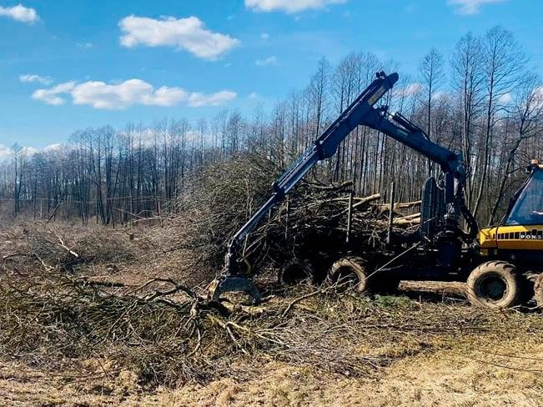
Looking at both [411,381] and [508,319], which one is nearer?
[411,381]

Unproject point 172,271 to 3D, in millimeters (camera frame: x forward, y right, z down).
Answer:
(11434, -2193, 1499)

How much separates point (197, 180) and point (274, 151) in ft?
6.24

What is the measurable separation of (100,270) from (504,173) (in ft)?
75.3

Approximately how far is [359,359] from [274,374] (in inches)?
44.3

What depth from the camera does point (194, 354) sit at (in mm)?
5943

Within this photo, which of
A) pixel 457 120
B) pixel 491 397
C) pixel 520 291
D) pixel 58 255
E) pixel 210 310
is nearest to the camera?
pixel 491 397

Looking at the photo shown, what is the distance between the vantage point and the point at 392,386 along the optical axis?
5362 millimetres

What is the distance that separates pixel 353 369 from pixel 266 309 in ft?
7.71

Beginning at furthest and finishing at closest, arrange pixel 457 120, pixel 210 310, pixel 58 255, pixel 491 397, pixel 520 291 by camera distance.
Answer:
pixel 457 120
pixel 58 255
pixel 520 291
pixel 210 310
pixel 491 397

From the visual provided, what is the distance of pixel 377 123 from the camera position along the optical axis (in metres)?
9.86

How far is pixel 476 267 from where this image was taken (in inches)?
377

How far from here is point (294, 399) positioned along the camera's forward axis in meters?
4.95

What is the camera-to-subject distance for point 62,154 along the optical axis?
57.8m

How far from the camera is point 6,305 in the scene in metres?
6.51

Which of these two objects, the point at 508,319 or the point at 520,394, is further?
the point at 508,319

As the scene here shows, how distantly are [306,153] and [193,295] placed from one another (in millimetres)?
3626

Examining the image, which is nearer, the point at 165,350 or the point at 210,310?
the point at 165,350

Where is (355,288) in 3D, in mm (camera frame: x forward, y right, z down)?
(9710, 1530, 1549)

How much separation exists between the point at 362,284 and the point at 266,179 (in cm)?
311

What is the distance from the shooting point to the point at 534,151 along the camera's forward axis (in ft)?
106

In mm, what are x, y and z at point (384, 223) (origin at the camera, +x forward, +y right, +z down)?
(10800, 2270, 415)

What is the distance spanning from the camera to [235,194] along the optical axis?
1116 centimetres
